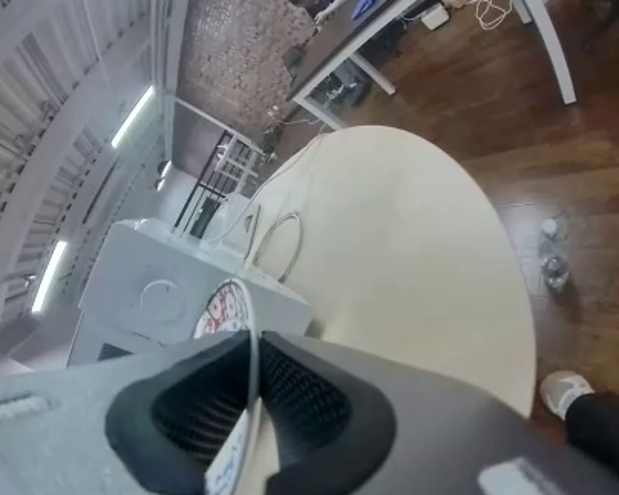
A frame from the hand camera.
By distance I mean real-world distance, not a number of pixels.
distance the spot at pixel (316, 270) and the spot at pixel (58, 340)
4852 mm

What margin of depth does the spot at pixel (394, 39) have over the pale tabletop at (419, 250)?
1566 mm

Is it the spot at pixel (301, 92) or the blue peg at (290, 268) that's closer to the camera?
Not in view

